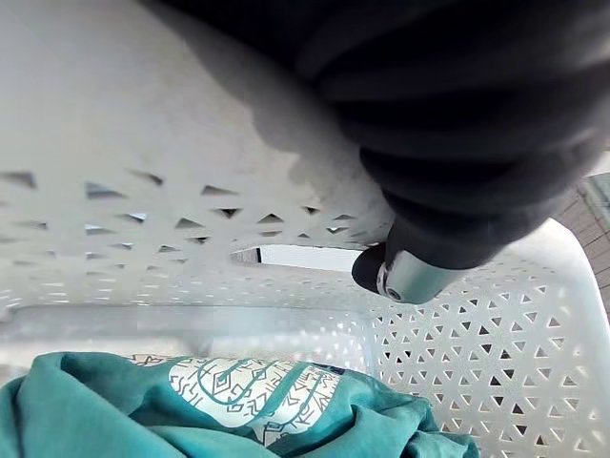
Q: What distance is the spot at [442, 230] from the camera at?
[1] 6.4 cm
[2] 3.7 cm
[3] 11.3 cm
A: 1
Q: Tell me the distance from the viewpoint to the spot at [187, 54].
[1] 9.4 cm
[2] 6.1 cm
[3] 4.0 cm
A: 3
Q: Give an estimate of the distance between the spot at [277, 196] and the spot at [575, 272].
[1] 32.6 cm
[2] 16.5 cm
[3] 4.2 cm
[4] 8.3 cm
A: 2
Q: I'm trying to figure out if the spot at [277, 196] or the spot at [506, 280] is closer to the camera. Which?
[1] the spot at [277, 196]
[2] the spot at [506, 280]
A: 1
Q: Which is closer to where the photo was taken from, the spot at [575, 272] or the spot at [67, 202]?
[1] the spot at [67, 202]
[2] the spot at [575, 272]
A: 1
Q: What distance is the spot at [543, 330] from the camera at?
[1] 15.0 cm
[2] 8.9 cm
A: 1
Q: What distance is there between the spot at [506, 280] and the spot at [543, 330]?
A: 3.0 cm
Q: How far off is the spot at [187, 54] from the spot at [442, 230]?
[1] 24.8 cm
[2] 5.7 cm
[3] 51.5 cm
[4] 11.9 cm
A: 2
